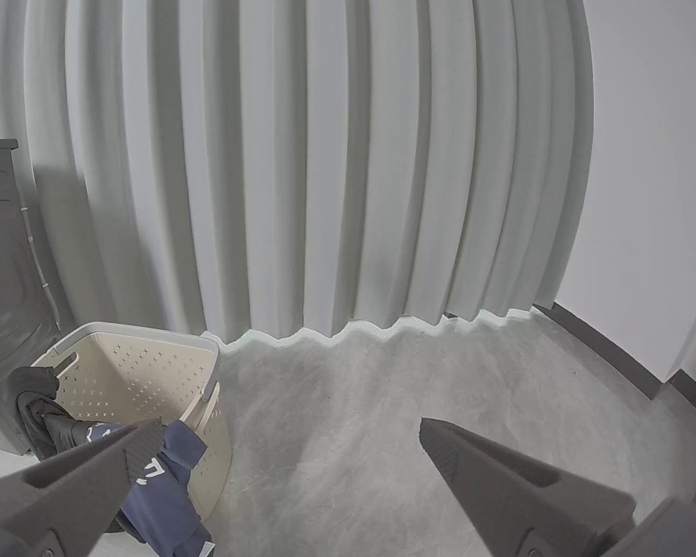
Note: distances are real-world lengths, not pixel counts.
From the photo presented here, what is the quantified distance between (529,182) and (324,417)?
3.947 feet

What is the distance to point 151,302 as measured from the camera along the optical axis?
884mm

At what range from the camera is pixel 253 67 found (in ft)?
2.227

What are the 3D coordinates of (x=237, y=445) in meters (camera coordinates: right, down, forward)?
(-0.272, 0.440, 0.620)

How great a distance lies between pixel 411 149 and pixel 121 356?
103.2cm

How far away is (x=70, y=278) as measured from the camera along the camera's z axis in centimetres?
68.3

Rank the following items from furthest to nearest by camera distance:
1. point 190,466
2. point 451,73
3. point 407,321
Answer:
point 407,321 → point 451,73 → point 190,466

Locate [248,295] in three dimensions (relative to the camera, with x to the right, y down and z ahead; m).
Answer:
(-0.368, 0.065, 0.992)

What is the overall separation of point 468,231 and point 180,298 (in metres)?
1.126

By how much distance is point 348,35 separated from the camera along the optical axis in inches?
26.62

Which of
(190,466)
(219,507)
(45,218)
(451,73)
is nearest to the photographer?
(190,466)

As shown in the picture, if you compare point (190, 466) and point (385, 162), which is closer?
point (190, 466)

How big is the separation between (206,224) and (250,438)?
0.657 meters

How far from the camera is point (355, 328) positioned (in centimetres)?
119.9

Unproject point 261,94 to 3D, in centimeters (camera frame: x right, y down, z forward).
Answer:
(-23.3, -55.1, 71.0)

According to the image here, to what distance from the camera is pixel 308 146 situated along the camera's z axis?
0.844m

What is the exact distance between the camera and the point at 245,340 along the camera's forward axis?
1037 mm

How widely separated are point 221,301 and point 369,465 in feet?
2.269

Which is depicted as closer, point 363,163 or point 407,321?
point 363,163

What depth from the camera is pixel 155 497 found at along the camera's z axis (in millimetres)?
255

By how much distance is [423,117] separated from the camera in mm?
857

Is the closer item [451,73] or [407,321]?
[451,73]

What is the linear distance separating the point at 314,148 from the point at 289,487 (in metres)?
0.952
